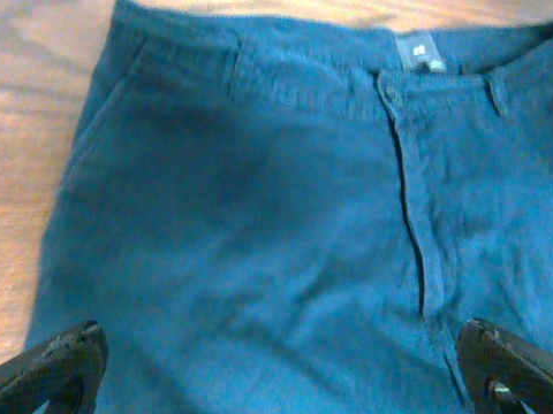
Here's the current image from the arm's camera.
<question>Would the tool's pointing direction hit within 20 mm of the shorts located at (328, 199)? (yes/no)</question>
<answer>no</answer>
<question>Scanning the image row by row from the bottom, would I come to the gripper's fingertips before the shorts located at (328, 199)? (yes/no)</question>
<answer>yes</answer>
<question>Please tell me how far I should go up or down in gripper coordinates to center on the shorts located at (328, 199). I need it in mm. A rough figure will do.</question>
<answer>down 36 mm</answer>
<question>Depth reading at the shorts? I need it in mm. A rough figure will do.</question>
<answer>around 256 mm</answer>
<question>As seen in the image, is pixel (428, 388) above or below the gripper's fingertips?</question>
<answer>below</answer>
